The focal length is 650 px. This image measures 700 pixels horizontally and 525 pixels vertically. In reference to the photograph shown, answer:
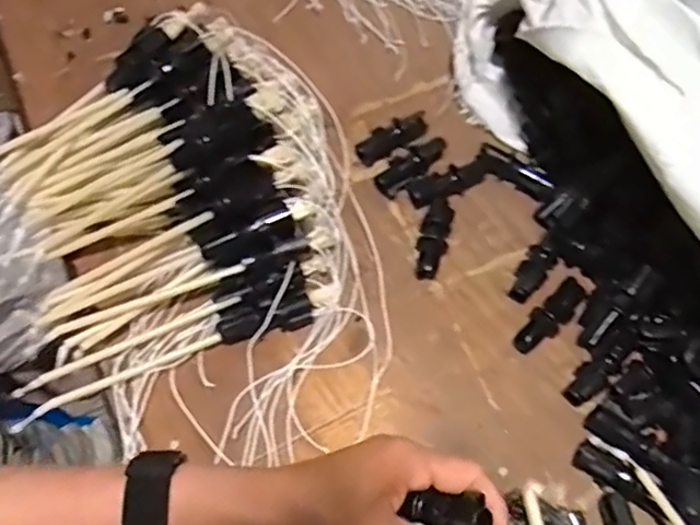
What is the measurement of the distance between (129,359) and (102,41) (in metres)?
0.32

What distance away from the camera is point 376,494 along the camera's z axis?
326 mm

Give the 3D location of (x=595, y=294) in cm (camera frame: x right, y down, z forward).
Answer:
(18.6, 2.4, 47.9)

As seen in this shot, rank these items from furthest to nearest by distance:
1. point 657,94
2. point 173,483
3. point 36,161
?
point 36,161 → point 657,94 → point 173,483

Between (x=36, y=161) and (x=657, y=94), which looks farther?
(x=36, y=161)

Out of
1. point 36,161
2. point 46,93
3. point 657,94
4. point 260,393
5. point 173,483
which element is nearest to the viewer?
point 173,483

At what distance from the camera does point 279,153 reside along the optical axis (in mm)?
440

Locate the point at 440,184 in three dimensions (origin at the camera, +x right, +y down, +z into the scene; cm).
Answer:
(7.2, -6.3, 51.4)

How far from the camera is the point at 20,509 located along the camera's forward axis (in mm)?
319

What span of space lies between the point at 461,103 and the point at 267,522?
38.5 cm

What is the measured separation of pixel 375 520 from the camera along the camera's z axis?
1.040 feet

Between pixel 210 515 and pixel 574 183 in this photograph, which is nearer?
pixel 210 515

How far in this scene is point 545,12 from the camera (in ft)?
1.52

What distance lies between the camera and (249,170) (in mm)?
437

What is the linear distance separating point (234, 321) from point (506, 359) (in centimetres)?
19.9

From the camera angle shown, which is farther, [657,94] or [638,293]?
[638,293]

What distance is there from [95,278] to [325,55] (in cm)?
28.5

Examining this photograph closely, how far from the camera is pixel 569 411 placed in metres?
0.45

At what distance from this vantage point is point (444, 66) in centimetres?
59.0

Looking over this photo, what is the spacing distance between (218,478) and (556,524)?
224 mm

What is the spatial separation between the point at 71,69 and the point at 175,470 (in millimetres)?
413

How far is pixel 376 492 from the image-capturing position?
12.83 inches

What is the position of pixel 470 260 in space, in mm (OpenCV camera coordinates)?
(96, -1, 507)
